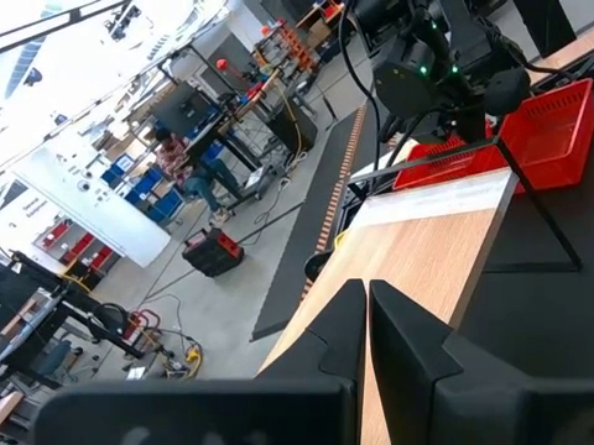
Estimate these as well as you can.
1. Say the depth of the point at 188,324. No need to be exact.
about 361 centimeters
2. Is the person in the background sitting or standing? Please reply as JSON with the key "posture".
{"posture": "sitting"}
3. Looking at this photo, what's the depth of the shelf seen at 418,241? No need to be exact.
about 36 centimeters
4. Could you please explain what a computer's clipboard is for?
It temporarily holds copied or cut content so that it can be pasted elsewhere.
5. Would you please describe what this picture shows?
A tilted view of a busy workshop or lab, with black gripper fingers in front of a wooden board, red plastic baskets and dark robotic equipment nearby, and a person seated at a desk in the background.
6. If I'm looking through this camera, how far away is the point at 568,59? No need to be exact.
about 64 centimeters
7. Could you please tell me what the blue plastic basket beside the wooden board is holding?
The basket beside the board is red.
